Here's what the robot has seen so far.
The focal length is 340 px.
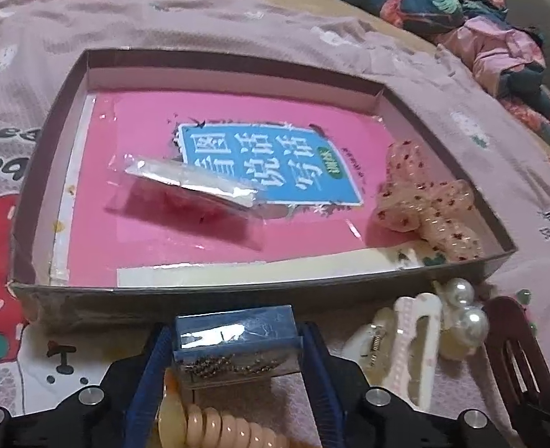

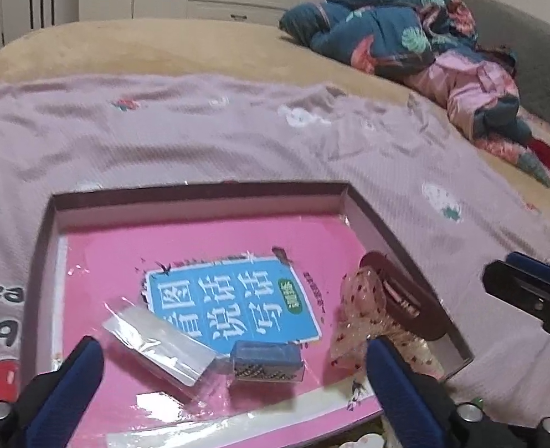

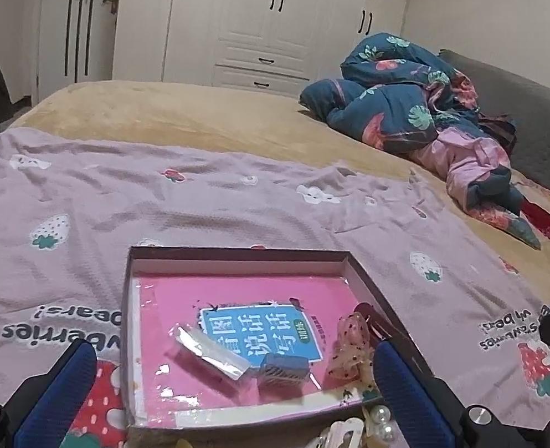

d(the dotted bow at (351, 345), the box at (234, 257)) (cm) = 18
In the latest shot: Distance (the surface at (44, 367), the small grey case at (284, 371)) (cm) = 23
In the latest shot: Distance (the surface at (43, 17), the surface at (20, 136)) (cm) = 283
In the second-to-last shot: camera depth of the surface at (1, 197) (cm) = 26
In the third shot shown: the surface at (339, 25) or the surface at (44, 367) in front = surface at (44, 367)
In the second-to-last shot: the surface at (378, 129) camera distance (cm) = 60
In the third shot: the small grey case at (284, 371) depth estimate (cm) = 29
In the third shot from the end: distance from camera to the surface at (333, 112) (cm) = 33
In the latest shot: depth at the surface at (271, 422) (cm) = 23
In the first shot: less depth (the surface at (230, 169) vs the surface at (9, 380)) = surface at (9, 380)
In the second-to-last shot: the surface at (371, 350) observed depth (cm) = 11
